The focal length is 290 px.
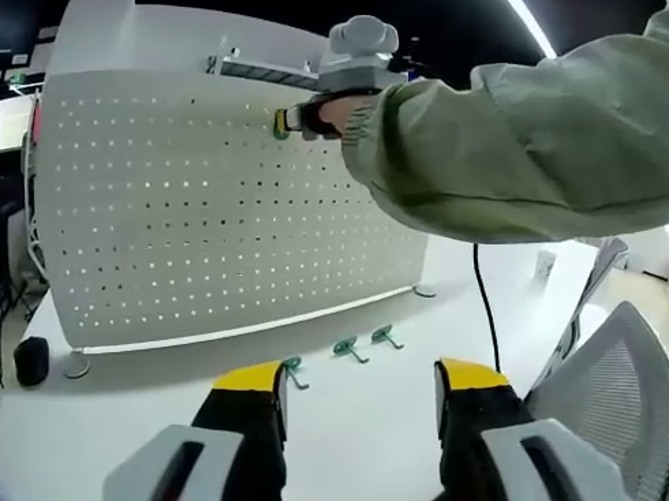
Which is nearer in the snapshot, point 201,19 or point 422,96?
point 422,96

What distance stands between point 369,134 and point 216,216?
0.252 metres

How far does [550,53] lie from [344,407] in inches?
139.80

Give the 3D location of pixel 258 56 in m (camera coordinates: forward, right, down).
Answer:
(2.381, -0.815, -1.930)

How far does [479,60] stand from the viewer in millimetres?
2998

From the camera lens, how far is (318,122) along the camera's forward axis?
26.3 centimetres

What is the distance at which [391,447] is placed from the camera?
0.809 feet

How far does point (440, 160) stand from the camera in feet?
0.510

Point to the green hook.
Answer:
(280, 122)

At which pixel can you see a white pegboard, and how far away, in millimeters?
(219, 216), 358 millimeters

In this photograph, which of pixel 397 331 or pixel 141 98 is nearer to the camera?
pixel 141 98

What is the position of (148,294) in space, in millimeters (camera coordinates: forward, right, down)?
(326, -250, 62)

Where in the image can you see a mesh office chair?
(627,399)

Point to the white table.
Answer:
[123,399]

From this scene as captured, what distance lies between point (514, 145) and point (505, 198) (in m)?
0.033

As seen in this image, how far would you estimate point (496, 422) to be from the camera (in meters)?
0.062

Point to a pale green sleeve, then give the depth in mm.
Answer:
(560, 127), 101 mm

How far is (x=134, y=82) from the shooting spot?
23.7 centimetres

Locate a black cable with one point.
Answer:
(485, 299)

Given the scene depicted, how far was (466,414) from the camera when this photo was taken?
2.75 inches

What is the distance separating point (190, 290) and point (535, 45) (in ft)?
13.539

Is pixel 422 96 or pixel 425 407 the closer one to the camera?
pixel 422 96

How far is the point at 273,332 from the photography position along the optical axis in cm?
44.1
